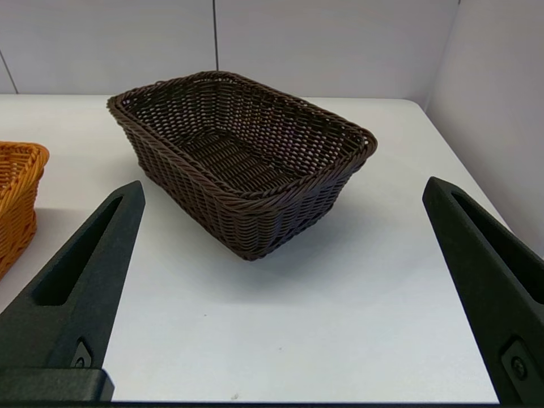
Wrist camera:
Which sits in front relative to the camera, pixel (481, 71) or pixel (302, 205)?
pixel (302, 205)
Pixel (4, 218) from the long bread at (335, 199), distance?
no long bread in this image
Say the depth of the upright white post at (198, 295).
upright white post not found
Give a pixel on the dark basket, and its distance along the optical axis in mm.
(241, 158), 515 mm
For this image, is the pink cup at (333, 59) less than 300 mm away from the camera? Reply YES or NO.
not in view
